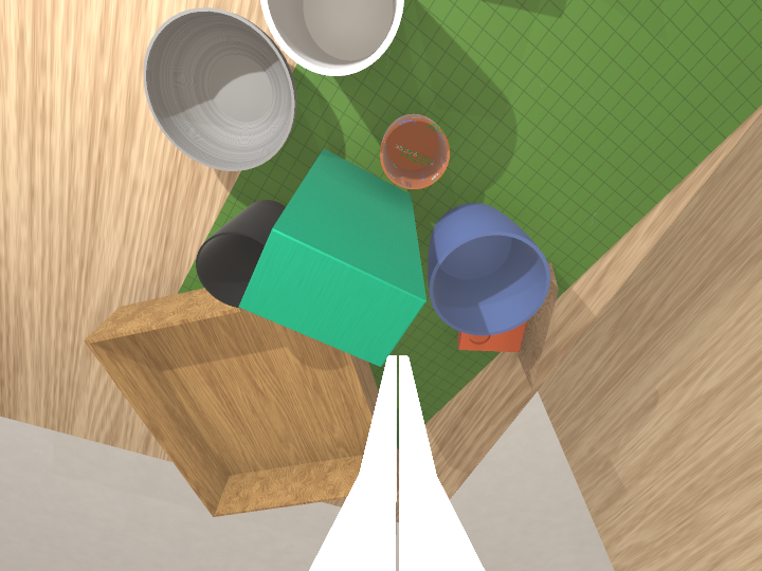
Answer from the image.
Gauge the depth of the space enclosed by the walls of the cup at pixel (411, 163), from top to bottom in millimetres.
40 mm

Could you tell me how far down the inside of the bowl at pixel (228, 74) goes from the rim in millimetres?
47 mm

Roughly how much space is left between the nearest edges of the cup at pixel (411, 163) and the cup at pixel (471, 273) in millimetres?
35 mm

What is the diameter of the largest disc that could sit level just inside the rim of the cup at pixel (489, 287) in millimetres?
83 mm

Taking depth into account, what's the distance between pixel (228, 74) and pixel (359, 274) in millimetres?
219 mm

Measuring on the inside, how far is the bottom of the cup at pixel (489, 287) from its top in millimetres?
76 mm

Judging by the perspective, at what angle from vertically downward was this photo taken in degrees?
29°

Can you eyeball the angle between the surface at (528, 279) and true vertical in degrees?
4°

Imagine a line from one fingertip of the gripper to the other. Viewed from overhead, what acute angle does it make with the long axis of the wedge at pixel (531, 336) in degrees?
88°

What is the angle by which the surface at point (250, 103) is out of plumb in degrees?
90°

